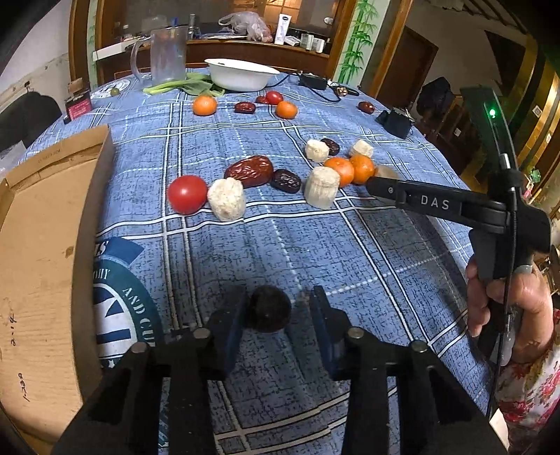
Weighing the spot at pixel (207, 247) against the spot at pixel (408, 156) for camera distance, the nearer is the spot at pixel (207, 247).
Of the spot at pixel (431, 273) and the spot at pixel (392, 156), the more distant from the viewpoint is the spot at pixel (392, 156).
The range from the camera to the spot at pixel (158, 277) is 5in.
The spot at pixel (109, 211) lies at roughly 6in from the camera.
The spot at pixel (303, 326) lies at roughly 5in from the camera.
